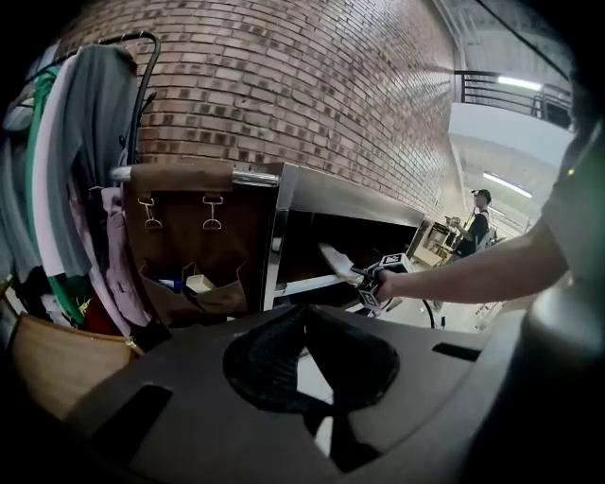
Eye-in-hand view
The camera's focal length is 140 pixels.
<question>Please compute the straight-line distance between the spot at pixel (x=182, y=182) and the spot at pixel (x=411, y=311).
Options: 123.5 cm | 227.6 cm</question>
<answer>227.6 cm</answer>
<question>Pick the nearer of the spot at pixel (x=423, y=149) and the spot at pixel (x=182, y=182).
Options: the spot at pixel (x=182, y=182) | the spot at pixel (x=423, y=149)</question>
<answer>the spot at pixel (x=182, y=182)</answer>
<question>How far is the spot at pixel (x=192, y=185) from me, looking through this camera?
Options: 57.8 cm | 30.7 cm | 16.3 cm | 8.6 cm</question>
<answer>16.3 cm</answer>
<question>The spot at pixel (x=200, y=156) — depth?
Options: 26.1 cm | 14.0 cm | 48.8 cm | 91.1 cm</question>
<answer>48.8 cm</answer>
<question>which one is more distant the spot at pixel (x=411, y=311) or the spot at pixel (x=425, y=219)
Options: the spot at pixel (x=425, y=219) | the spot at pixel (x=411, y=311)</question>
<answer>the spot at pixel (x=411, y=311)</answer>
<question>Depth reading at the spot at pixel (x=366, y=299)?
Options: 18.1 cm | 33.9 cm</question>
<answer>33.9 cm</answer>
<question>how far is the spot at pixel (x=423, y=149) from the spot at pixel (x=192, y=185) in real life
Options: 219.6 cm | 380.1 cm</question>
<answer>219.6 cm</answer>
